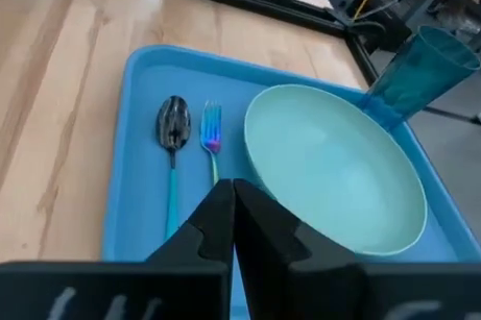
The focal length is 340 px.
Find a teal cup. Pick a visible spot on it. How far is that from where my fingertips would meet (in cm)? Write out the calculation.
Where the fingertips would meet: pixel (230, 191), depth ≈ 10.9 cm
Teal cup: pixel (436, 60), depth ≈ 41.3 cm
Ahead = object depth - fingertip depth = 41.3 - 10.9 = 30.4 cm
Right of the fingertips ≈ 28.4 cm
Down from the fingertips ≈ -10.9 cm
Total distance = sqrt(ahead^2 + right^2 + down^2) = sqrt(30.4^2 + 28.4^2 + (-10.9)^2) = 43.0 cm
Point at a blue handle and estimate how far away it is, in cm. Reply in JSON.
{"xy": [171, 220], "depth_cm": 32.4}
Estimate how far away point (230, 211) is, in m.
0.079
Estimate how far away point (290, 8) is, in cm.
68.8
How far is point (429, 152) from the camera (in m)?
2.139
